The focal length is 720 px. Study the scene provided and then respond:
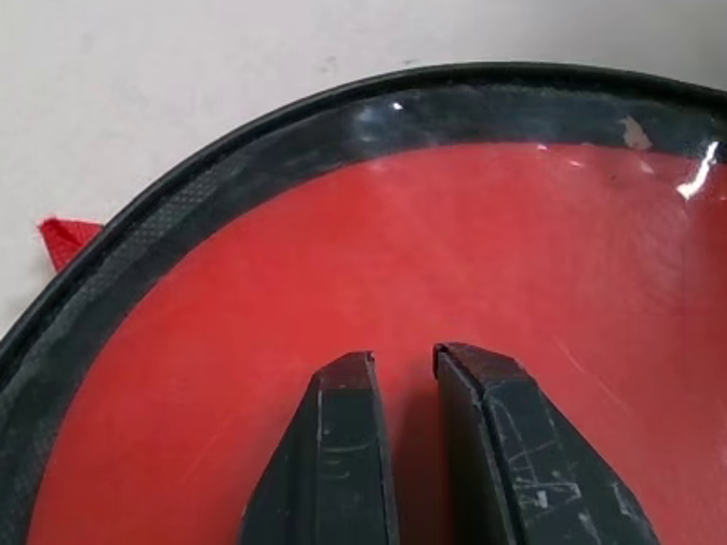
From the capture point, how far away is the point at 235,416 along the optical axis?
0.350ft

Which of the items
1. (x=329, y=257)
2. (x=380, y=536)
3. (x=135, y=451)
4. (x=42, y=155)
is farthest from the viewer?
(x=42, y=155)

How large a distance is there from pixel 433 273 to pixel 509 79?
0.054m

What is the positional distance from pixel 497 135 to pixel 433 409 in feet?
0.201

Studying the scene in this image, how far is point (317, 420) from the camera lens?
0.083m

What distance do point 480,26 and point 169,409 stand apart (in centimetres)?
12.9

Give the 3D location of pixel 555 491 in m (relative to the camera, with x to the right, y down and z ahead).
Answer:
(0.018, 0.021, 0.068)

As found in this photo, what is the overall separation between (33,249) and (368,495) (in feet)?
0.347

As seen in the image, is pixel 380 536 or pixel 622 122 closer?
pixel 380 536

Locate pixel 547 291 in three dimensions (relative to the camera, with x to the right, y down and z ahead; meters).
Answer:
(0.031, 0.003, 0.122)

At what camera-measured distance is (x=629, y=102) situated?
0.149 metres

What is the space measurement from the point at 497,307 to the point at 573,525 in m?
0.058

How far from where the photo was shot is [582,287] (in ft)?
0.401

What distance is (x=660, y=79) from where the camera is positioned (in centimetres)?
15.0

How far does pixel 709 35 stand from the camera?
17.8cm

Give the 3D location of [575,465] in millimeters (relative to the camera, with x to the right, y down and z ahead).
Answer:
(21, 20, 73)

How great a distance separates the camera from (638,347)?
4.54 inches

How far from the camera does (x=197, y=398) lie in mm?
108

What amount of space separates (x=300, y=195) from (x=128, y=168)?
4.9cm

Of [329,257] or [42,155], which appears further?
[42,155]

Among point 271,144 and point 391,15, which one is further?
point 391,15

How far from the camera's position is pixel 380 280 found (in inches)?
4.78

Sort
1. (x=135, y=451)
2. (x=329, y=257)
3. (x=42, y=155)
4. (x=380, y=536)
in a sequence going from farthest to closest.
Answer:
1. (x=42, y=155)
2. (x=329, y=257)
3. (x=135, y=451)
4. (x=380, y=536)
